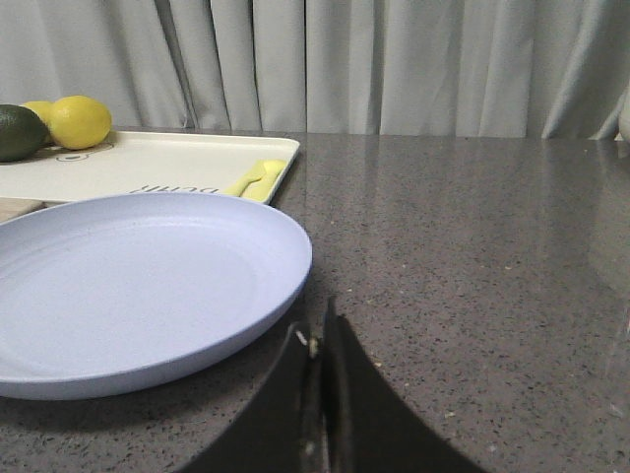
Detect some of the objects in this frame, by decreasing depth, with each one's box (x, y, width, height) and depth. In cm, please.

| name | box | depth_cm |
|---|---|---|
| white curtain | [0, 0, 630, 138] | 68.0 |
| yellow lemon | [21, 101, 31, 43] | 59.7 |
| yellow lemon | [48, 96, 64, 54] | 59.4 |
| white cutting board | [0, 131, 299, 72] | 58.1 |
| yellow knife | [220, 160, 47, 36] | 54.6 |
| yellow knife | [241, 160, 45, 42] | 47.9 |

